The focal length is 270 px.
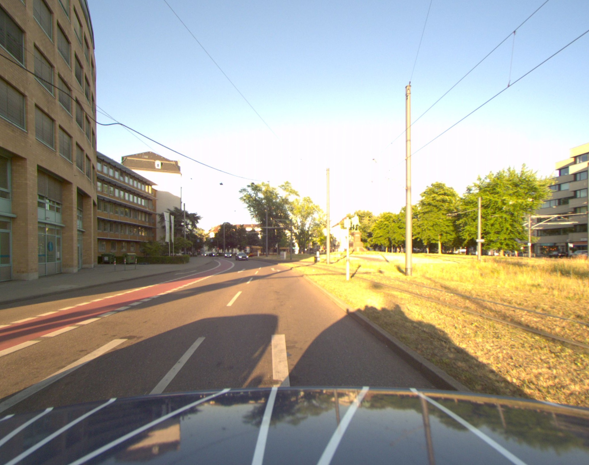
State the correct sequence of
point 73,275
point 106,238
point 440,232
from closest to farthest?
point 73,275, point 106,238, point 440,232

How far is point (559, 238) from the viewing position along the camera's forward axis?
77282 millimetres

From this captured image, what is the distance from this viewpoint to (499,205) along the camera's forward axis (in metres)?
47.6

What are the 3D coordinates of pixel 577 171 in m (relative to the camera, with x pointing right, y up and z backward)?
(64.00, 13.52, -67.58)

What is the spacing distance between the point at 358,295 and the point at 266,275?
10867 millimetres

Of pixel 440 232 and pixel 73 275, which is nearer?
pixel 73 275

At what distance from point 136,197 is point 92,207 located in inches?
1129

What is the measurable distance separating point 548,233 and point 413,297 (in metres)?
97.0

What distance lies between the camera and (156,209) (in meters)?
60.1

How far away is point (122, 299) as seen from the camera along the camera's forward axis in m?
9.93

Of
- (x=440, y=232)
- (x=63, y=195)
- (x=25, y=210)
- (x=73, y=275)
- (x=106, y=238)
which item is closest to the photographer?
(x=25, y=210)

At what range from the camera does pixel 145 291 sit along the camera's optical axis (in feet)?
38.9

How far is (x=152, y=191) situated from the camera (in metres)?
56.8

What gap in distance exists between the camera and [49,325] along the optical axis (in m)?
6.10

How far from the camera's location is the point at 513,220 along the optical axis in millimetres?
49181

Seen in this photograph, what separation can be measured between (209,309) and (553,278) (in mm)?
18269

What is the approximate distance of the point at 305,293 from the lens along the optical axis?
407 inches

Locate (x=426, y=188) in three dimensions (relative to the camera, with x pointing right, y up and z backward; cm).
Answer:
(2921, 967, -6390)

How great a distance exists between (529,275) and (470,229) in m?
41.3

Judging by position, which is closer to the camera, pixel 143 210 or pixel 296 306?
pixel 296 306

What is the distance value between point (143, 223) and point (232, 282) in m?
46.2

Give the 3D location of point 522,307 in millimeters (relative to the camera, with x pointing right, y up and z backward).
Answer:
(6407, -2162, -7977)

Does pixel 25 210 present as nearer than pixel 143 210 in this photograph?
Yes
